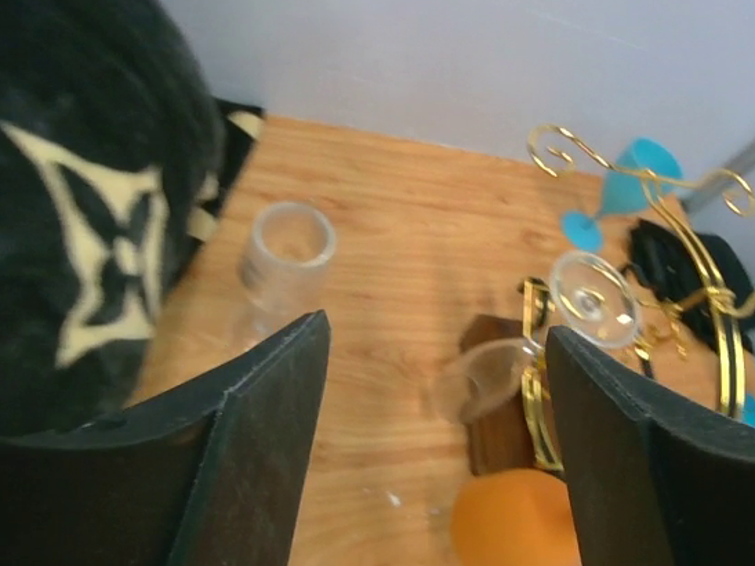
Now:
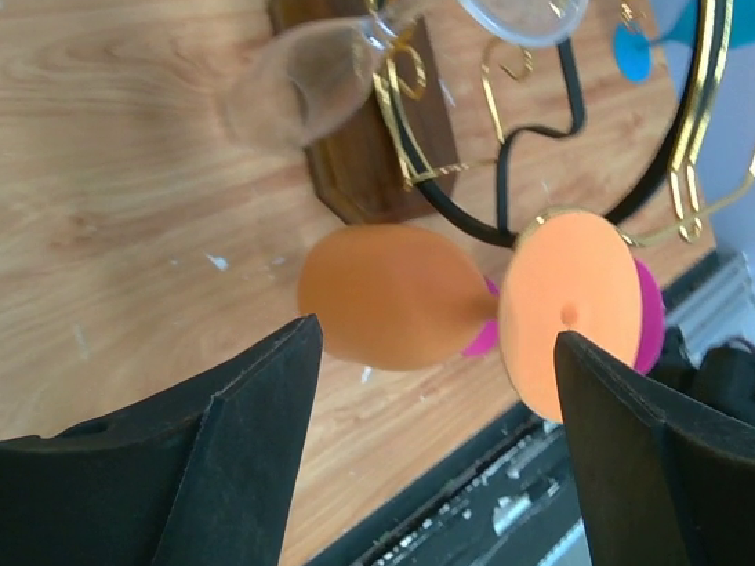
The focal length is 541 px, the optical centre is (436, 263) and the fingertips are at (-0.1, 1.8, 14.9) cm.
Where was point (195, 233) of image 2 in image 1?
[384, 474]
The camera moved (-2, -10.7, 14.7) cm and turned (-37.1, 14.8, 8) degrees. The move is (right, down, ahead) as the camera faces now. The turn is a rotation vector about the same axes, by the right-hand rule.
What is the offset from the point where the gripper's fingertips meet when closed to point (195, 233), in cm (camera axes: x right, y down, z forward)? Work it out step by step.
In image 1: (384, 474)
Lens distortion: small
Without the rotation = (384, 474) rotated by (37.1, -14.8, -8) degrees = (242, 127)
Shift in y = 127 − 233 = -106 px
Pixels from centre = 127 − 263 = -136 px
Depth = (focal length × move down − pixels from centre × move ahead) ÷ shift = (541 × (-10.7) − (-136) × 14.7) ÷ (-106) = (-5788.7 − (-1999.2)) ÷ (-106) = -3789.5 ÷ (-106) = 35.8 cm
Right of the camera ≈ -16.1 cm
Down from the camera ≈ -1.9 cm
From the fingertips = (right, down, depth) − fingertips = (-16.1, -1.9, 35.8) − (-0.1, 1.8, 14.9) = (-16.0, -3.7, 20.9) cm
If I closed now, would that point be between the fingertips? no
